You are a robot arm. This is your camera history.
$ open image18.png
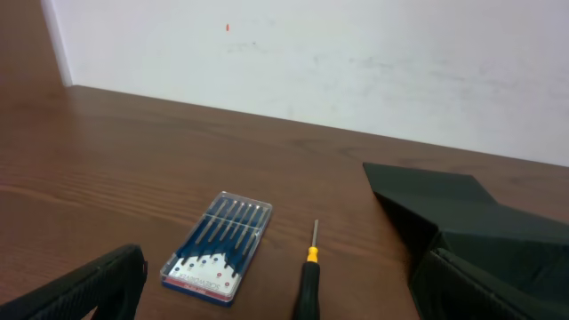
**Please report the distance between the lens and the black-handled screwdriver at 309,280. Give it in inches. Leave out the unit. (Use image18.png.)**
10.7

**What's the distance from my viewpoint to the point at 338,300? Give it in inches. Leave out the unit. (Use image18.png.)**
10.7

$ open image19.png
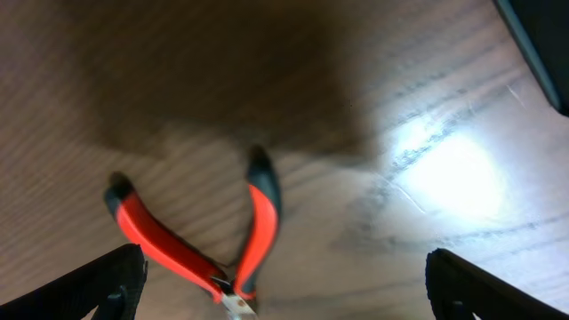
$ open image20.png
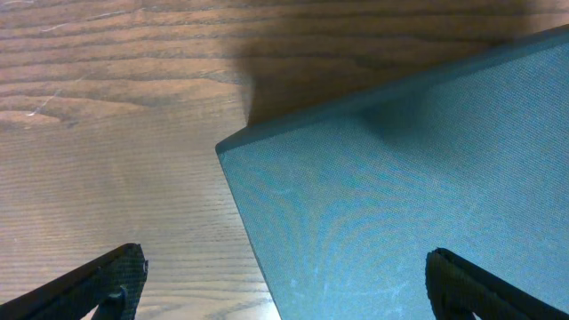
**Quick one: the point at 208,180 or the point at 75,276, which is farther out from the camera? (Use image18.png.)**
point at 208,180

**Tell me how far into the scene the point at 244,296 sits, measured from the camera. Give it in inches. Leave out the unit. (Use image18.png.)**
10.4

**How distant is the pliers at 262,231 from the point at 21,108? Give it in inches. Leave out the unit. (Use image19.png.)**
4.8

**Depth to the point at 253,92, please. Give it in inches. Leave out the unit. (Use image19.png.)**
4.6

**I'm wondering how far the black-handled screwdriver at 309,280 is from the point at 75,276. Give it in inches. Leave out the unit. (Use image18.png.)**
9.2

